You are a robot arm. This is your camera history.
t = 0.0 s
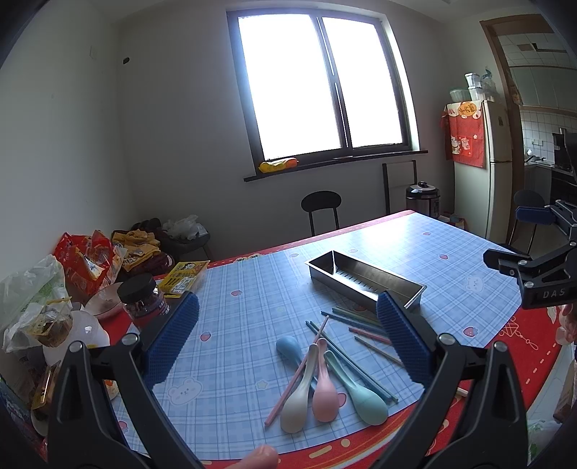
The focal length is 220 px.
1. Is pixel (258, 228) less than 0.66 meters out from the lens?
Nope
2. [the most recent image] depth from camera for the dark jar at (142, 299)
Approximately 0.36 meters
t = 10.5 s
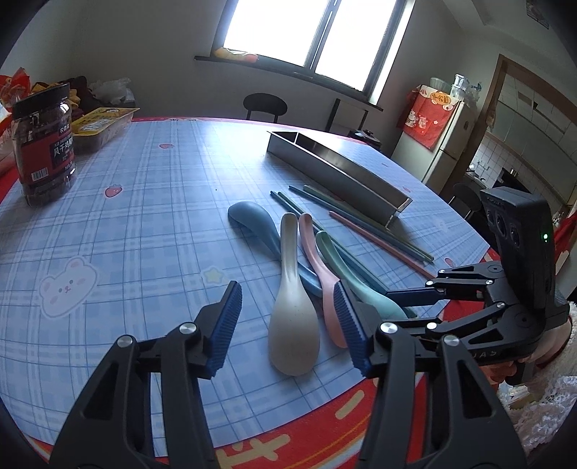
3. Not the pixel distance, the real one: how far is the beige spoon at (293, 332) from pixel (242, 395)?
Approximately 0.05 meters
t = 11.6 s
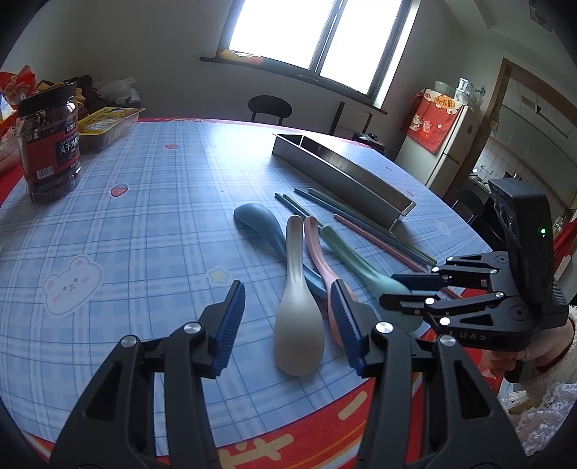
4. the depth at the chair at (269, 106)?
Approximately 1.09 meters
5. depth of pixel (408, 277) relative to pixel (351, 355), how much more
Approximately 0.12 meters
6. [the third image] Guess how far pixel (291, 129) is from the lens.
Approximately 0.66 meters
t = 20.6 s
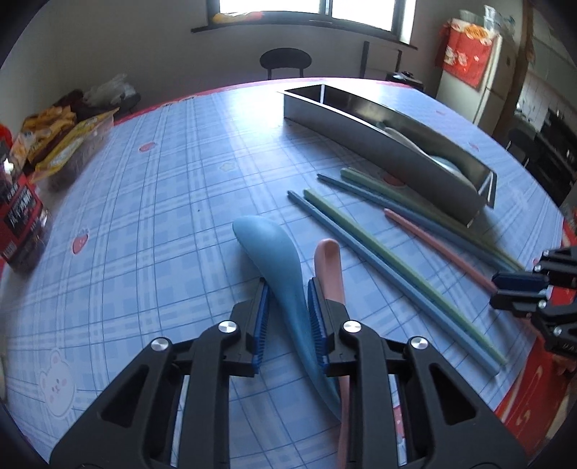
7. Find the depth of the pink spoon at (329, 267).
Approximately 0.12 meters
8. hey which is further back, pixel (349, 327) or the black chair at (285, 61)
The black chair at (285, 61)
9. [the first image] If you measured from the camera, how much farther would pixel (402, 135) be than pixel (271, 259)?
Approximately 1.00 meters
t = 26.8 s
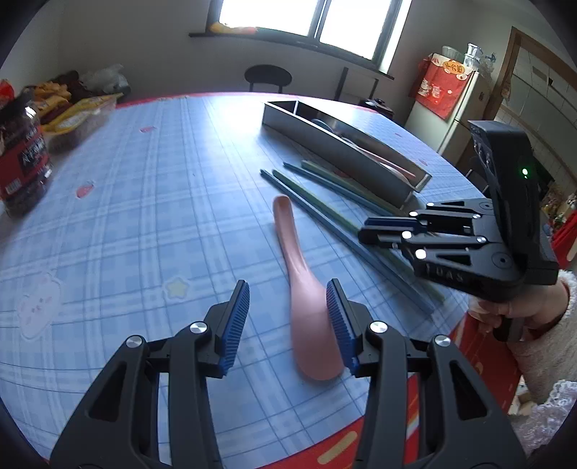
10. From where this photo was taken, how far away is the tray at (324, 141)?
Approximately 0.28 meters
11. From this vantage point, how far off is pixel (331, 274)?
Approximately 0.17 meters
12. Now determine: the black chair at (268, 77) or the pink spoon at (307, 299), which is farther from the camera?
The black chair
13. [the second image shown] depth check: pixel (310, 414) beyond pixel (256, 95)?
Nope
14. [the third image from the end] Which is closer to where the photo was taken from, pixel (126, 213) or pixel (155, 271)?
Pixel (155, 271)
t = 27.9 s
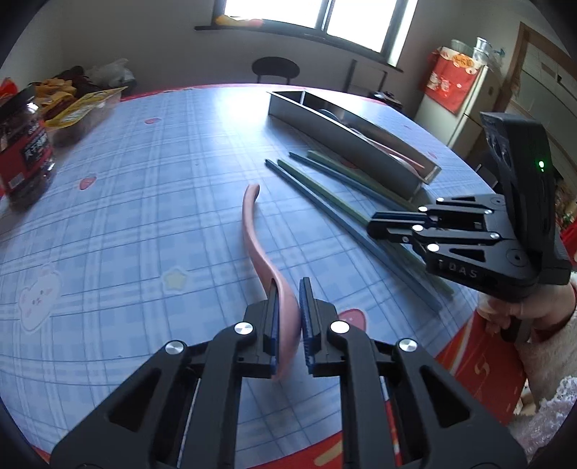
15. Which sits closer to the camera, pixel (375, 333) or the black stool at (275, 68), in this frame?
Pixel (375, 333)
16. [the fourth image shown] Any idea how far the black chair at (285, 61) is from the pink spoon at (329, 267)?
Approximately 1.09 meters
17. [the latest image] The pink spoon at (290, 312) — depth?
Approximately 0.10 meters
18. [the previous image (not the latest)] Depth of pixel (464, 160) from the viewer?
Approximately 1.60 meters
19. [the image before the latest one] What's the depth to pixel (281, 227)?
Approximately 0.18 meters
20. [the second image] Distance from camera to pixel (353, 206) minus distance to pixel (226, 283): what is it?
Approximately 0.17 meters
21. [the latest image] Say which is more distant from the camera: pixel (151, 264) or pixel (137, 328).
Pixel (151, 264)
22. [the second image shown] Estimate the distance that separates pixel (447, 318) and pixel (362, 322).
Approximately 0.22 meters
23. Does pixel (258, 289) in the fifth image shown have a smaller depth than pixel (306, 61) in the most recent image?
Yep
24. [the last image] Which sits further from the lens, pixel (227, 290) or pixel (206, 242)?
Pixel (206, 242)
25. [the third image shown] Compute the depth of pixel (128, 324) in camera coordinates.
Approximately 0.11 meters
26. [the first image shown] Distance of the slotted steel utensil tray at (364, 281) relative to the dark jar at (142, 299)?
Approximately 0.49 meters
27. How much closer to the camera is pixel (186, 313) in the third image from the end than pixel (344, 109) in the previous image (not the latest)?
0.46 meters
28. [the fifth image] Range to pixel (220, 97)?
Approximately 0.44 meters
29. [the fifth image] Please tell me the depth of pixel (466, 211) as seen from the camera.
Approximately 0.15 meters
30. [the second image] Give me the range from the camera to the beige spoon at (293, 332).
Approximately 0.13 meters
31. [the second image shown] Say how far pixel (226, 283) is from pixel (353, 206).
Approximately 0.24 meters
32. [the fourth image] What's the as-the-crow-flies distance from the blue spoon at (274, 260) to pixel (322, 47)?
Approximately 1.41 meters
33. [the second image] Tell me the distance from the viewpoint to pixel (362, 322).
Approximately 0.08 meters
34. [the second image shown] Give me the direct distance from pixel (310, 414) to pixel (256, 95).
Approximately 1.27 meters
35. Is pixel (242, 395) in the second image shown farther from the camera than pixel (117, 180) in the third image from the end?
Nope
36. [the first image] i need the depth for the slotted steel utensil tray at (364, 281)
Approximately 0.49 meters
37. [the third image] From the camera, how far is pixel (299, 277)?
Approximately 0.18 meters
